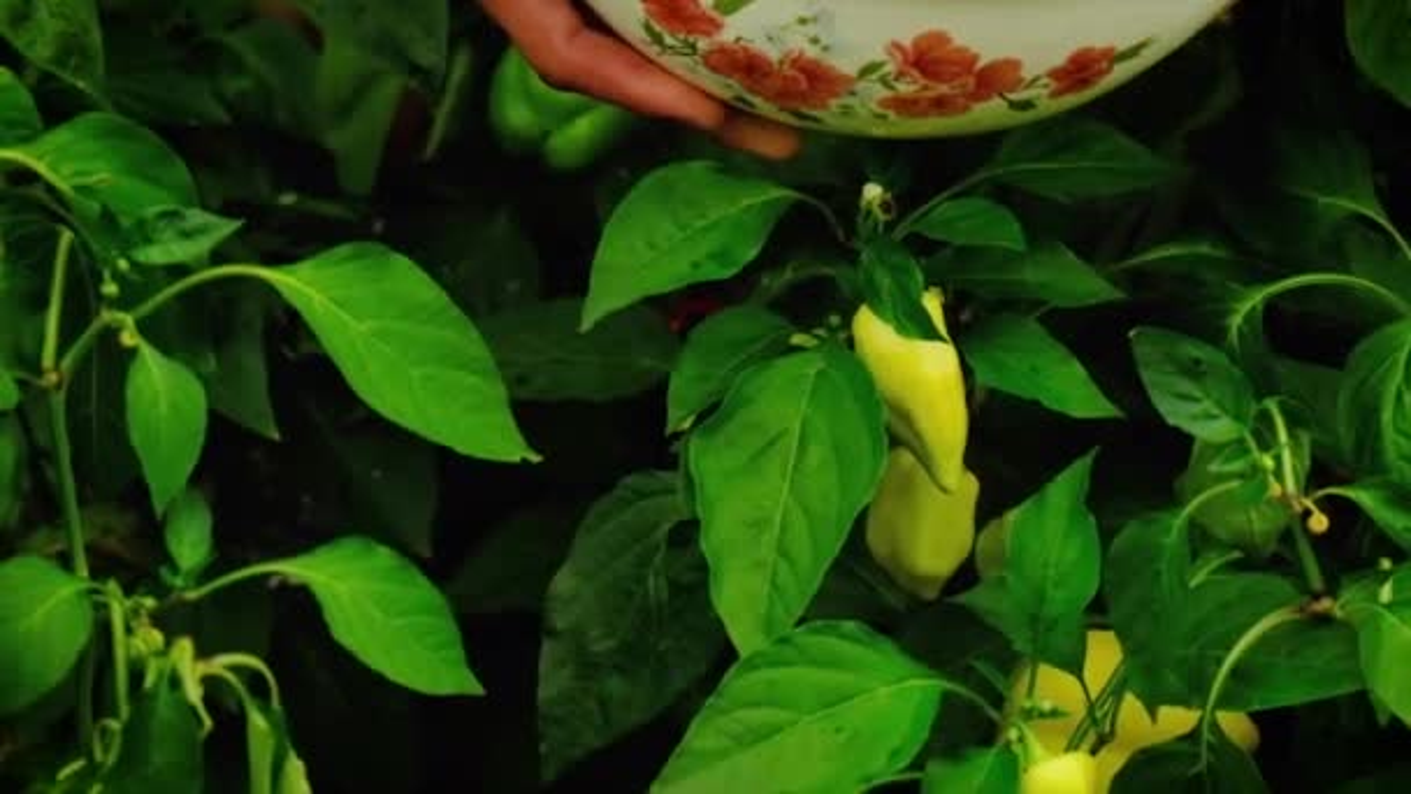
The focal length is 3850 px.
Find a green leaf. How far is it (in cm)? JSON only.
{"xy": [623, 623], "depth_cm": 164.2}
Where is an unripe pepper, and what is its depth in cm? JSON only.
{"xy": [920, 388], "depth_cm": 153.1}
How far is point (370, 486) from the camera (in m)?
1.866
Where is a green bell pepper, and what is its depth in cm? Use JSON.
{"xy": [551, 117], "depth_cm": 180.0}
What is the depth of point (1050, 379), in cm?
153.0
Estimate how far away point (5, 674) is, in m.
1.490
